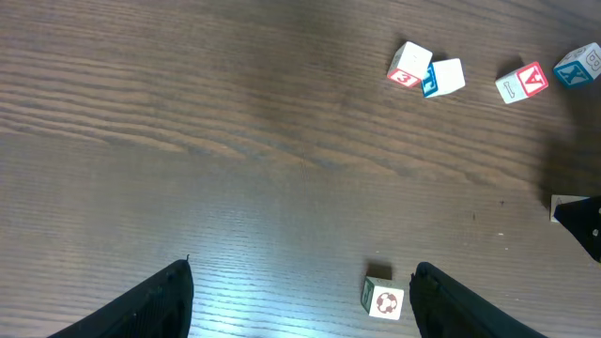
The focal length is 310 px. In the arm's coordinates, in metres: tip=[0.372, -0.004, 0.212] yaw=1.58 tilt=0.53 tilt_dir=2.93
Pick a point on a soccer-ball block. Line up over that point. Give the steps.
Soccer-ball block: pixel (382, 291)
Going straight down, the gripper lands at: (273, 215)
Error right in the image ≈ 0.103 m
Error up in the image ≈ -0.070 m
Image right, in the arm's axes = (cos(yaw), sin(yaw)) = (cos(1.58), sin(1.58)) = (-0.009, 1.000)
Image up, in the arm's axes = (-sin(yaw), cos(yaw)) = (-1.000, -0.009)
Move = error right * image right + error up * image up = 0.103 * (-0.009, 1.000) + (-0.070) * (-1.000, -0.009) = (0.069, 0.104) m
New position = tip + move = (0.372, -0.004) + (0.069, 0.104) = (0.441, 0.100) m
Length of the move = sqrt(0.069^2 + 0.104^2) = 0.125 m
Already lined up (within 0.02 m)? 0.125 >= 0.02, so no
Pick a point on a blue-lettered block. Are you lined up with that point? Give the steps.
Blue-lettered block: pixel (573, 74)
Going straight down, the gripper lands at: (273, 215)
Error right in the image ≈ 0.329 m
Error up in the image ≈ 0.158 m
Image right, in the arm's axes = (cos(yaw), sin(yaw)) = (cos(1.58), sin(1.58)) = (-0.009, 1.000)
Image up, in the arm's axes = (-sin(yaw), cos(yaw)) = (-1.000, -0.009)
Move = error right * image right + error up * image up = 0.329 * (-0.009, 1.000) + 0.158 * (-1.000, -0.009) = (-0.161, 0.328) m
New position = tip + move = (0.372, -0.004) + (-0.161, 0.328) = (0.211, 0.324) m
Length of the move = sqrt((-0.161)^2 + 0.328^2) = 0.365 m
Lined up (within 0.02 m)? 0.365 >= 0.02, so no
